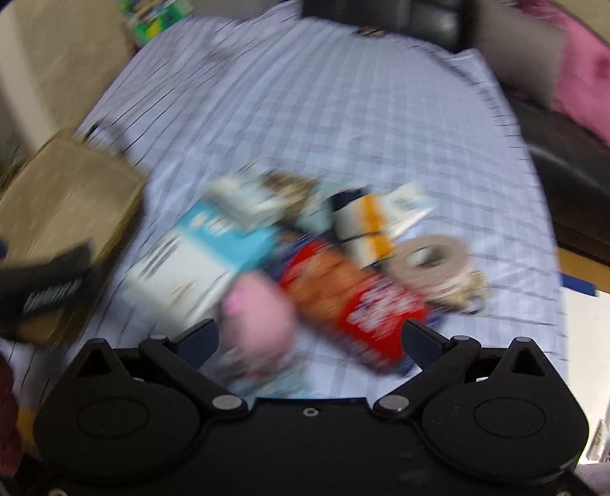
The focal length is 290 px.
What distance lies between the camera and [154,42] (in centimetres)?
54.2

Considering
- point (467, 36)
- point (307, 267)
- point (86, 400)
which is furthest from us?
point (467, 36)

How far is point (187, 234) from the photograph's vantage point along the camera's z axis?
27.6cm

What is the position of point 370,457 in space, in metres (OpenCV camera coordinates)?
(0.012, 0.040, 0.044)

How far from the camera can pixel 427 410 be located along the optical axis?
0.056 meters

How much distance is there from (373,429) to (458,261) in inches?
9.19

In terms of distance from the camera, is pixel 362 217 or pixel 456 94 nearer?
pixel 362 217

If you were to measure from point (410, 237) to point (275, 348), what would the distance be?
204 millimetres

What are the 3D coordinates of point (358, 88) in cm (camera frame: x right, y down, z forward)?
(9.0, -30.8, 46.5)

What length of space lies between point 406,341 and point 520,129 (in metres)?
0.711

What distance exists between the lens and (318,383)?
25.4 cm

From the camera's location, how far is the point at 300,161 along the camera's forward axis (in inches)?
14.95

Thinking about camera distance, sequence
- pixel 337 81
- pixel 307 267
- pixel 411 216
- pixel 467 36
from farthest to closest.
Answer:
pixel 467 36, pixel 337 81, pixel 411 216, pixel 307 267

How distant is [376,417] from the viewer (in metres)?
0.057

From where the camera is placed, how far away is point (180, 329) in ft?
0.790

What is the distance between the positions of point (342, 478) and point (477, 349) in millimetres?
69

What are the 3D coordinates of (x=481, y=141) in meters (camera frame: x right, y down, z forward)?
(0.311, -0.203, 0.424)

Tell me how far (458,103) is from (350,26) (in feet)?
1.935

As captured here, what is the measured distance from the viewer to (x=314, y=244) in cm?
26.8

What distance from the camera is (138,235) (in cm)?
33.1

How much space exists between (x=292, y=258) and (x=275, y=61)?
0.477 metres

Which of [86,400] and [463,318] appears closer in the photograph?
[86,400]

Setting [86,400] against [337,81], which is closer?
[86,400]
